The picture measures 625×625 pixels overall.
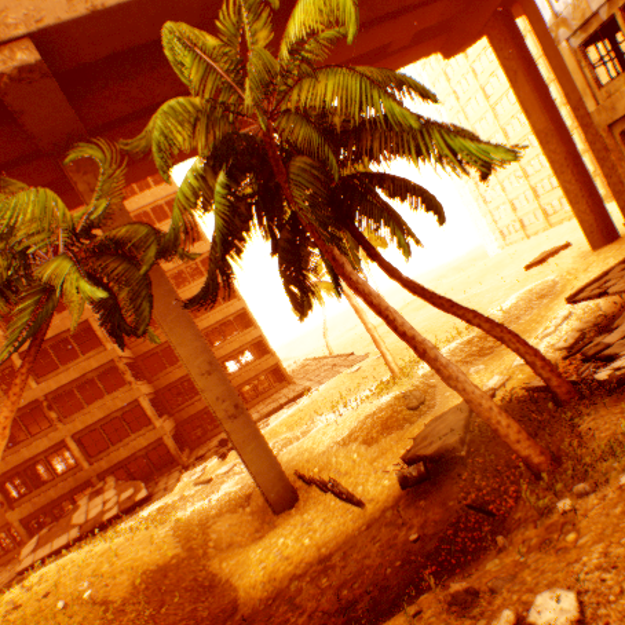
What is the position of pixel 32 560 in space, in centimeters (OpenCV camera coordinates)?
(-1492, 1346, 2379)

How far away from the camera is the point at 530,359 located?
405 inches

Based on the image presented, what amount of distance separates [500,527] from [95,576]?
14493 millimetres

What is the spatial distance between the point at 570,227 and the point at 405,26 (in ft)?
104

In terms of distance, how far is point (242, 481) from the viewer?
69.0ft

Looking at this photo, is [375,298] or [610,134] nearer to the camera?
[375,298]

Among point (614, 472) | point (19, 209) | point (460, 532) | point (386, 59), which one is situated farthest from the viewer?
point (386, 59)

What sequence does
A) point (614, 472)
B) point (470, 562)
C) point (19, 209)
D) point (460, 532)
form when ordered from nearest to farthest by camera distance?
1. point (614, 472)
2. point (470, 562)
3. point (19, 209)
4. point (460, 532)

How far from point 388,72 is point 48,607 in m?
18.3

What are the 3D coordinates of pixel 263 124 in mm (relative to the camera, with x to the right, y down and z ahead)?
(-795, -3190, 8013)

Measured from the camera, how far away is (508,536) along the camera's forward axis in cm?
645

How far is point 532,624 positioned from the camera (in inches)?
161

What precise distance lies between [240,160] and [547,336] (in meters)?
14.4

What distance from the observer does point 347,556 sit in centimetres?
1155

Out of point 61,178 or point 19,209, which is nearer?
point 19,209

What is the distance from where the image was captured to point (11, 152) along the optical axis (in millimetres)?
18764

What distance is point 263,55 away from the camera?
331 inches

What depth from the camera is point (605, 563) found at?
4328mm

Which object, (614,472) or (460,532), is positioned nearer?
(614,472)

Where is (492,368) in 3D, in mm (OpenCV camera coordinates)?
(8285, 2619, 19422)

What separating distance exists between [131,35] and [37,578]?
20.8 meters

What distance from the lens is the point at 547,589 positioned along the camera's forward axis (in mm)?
4541

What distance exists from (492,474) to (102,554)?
15439mm
